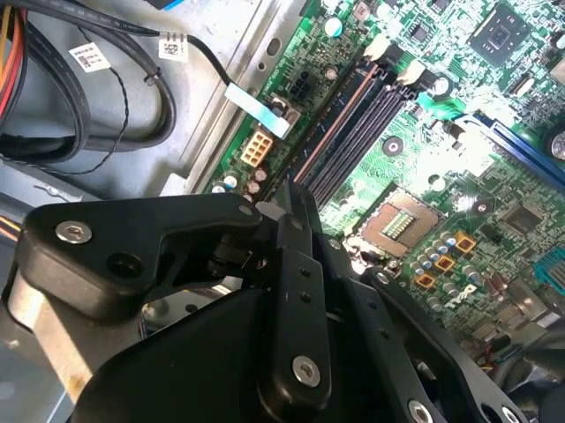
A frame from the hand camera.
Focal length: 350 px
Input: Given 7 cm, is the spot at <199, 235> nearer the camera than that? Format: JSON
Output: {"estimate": false}
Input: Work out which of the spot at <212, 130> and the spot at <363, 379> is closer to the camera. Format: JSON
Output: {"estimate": "spot at <363, 379>"}
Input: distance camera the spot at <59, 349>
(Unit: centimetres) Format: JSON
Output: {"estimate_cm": 6.2}
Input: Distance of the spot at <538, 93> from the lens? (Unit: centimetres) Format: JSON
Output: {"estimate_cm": 18.6}
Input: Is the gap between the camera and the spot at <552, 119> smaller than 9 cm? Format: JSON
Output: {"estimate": false}
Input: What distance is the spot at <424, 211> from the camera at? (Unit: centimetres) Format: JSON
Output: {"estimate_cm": 22.0}
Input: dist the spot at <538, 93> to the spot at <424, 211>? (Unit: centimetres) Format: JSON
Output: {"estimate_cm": 8.7}
